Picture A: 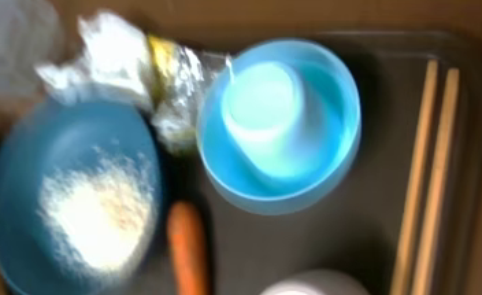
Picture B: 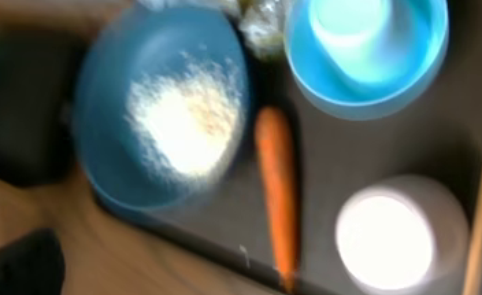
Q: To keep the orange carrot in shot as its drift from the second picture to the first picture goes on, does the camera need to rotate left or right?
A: Left.
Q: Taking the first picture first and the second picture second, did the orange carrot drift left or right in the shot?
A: Right.
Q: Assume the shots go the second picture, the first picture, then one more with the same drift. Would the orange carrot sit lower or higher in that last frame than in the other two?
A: Lower.
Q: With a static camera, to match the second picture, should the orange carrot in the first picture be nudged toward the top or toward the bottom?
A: Toward the top.
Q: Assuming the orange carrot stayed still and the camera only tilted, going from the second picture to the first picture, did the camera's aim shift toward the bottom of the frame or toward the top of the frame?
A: Toward the top of the frame.
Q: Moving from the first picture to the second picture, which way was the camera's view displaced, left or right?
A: Left.
